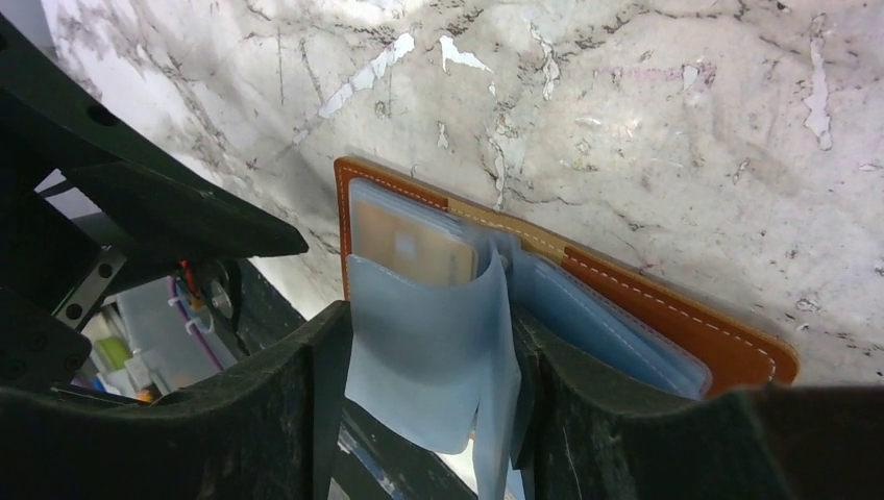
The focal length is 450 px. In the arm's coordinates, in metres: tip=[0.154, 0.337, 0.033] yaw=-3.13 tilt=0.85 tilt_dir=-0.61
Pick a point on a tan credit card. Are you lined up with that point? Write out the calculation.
Tan credit card: at (397, 242)
Going straight down, the gripper lands at: (424, 308)
Gap right in the image ≈ -0.025 m
Gap up in the image ≈ 0.013 m
Image right, in the arm's axes = (cos(yaw), sin(yaw)) = (cos(-3.13), sin(-3.13)) = (-1.000, -0.012)
Image up, in the arm's axes = (-sin(yaw), cos(yaw)) = (0.012, -1.000)
Move = gap right × image right + gap up × image up = -0.025 × (-1.000, -0.012) + 0.013 × (0.012, -1.000) = (0.025, -0.013) m
New position = tip + move = (0.154, 0.337) + (0.025, -0.013) = (0.179, 0.324) m
Distance to move = √(0.025² + (-0.013)²) = 0.028 m
Lined up (within 0.02 m)? 0.028 ≥ 0.02, so no
